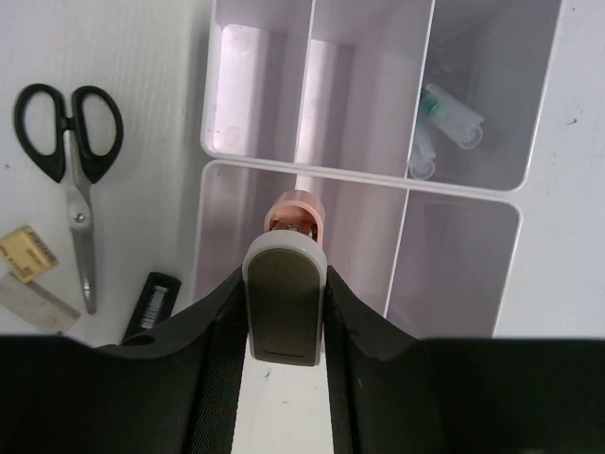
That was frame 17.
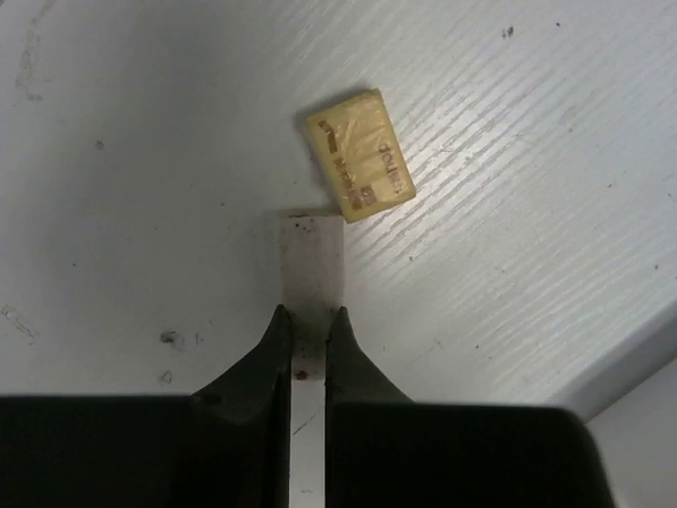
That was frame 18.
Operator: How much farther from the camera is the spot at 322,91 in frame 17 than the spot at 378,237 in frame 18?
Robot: 12.3 cm
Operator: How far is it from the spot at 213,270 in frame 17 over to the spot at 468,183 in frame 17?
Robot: 18.4 cm
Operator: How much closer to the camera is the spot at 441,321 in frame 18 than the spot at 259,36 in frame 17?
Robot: 9.9 cm
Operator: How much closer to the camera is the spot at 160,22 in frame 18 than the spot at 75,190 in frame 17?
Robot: 12.7 cm
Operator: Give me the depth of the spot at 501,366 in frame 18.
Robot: 16.2 cm
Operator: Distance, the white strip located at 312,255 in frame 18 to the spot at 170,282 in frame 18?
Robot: 4.8 cm
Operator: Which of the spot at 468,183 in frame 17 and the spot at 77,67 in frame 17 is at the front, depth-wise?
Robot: The spot at 468,183 in frame 17
